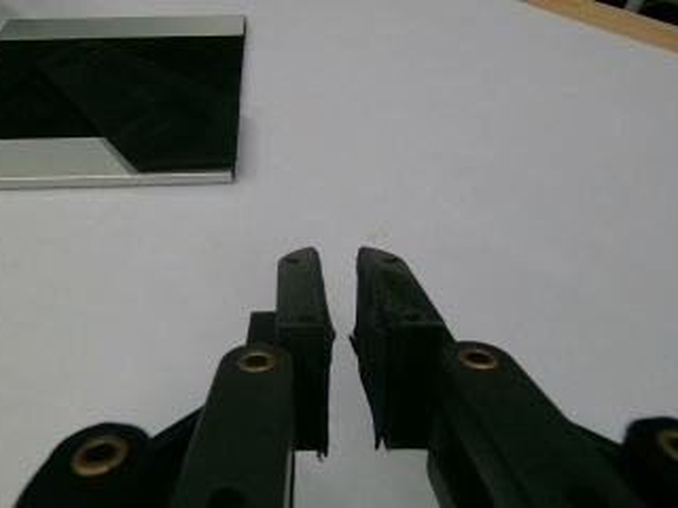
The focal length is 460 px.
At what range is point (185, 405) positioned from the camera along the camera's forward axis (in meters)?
0.148

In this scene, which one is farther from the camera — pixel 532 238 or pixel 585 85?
pixel 585 85

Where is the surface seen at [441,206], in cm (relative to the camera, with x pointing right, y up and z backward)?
(4.6, 2.2, -21.4)

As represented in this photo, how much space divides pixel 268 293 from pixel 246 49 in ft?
0.604

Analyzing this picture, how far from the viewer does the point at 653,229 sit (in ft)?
0.710

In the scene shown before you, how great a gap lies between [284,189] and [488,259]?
0.308 feet

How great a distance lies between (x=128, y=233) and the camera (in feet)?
0.623

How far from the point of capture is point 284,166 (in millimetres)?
223

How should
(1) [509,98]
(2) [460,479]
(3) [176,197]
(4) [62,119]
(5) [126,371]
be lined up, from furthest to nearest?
(1) [509,98] → (4) [62,119] → (3) [176,197] → (5) [126,371] → (2) [460,479]

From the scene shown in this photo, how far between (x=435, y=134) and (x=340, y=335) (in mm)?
131

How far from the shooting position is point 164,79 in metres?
0.248

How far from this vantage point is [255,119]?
243 millimetres

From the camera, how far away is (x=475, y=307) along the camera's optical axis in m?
0.182

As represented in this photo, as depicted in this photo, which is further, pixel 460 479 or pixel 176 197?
pixel 176 197

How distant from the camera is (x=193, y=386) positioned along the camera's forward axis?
5.98 inches

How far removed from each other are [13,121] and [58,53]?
0.062m

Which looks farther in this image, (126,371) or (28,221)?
(28,221)

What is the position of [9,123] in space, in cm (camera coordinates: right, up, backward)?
(-16.9, 6.7, -22.1)

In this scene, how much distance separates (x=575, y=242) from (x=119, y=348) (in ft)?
0.624

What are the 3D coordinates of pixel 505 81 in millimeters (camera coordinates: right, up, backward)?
(98, 103, -283)

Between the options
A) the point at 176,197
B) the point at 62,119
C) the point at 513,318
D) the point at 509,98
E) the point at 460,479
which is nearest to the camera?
the point at 460,479

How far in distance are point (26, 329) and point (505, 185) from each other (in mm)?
213

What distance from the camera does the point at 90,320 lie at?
6.43 inches
